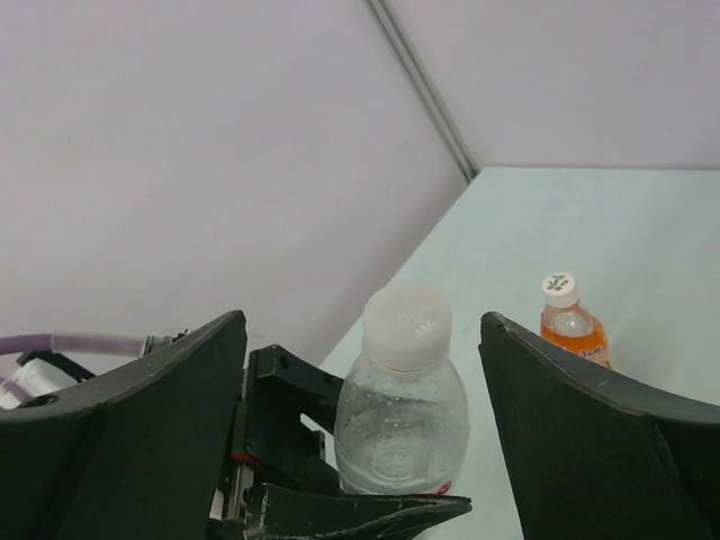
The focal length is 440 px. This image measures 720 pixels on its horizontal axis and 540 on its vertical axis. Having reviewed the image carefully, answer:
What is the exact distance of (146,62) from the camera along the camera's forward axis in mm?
648

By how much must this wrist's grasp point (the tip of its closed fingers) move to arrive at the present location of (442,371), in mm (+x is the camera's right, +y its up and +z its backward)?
(32, -22, -23)

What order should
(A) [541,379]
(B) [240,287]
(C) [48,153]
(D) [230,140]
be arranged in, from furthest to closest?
1. (B) [240,287]
2. (D) [230,140]
3. (C) [48,153]
4. (A) [541,379]

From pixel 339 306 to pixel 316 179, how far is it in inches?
10.48

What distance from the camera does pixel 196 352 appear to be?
108 mm

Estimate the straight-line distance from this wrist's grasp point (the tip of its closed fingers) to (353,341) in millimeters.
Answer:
711

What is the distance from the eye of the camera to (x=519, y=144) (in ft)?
2.907

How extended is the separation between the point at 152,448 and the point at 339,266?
0.822m

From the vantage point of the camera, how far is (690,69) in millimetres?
578

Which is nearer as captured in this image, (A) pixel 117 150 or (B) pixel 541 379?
(B) pixel 541 379

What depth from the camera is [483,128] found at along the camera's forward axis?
3.007 feet

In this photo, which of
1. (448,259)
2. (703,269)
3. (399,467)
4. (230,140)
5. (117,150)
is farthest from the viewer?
(448,259)

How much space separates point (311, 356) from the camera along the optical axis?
91.4 cm

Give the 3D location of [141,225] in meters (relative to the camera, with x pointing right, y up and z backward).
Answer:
(-0.353, 0.074, -0.689)

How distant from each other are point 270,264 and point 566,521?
2.527 ft

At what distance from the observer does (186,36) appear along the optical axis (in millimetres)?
669

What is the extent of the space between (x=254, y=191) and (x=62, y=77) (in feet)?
1.024

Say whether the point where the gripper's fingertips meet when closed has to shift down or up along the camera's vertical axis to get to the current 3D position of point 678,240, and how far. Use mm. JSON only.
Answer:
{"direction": "up", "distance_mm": 62}

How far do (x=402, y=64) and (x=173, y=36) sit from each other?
43.3 centimetres

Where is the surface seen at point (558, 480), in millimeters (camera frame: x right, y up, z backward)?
(40, -43, -90)

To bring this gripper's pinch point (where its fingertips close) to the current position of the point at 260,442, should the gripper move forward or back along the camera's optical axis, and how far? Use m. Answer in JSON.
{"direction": "forward", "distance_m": 0.072}

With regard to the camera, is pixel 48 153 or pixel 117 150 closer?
pixel 48 153

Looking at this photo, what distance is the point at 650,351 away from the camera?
527mm

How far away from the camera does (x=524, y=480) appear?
0.109 meters

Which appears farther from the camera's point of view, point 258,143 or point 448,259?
point 448,259

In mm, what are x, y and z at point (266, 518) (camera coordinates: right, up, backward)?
(-42, -105, -187)

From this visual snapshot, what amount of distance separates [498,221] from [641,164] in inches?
9.93
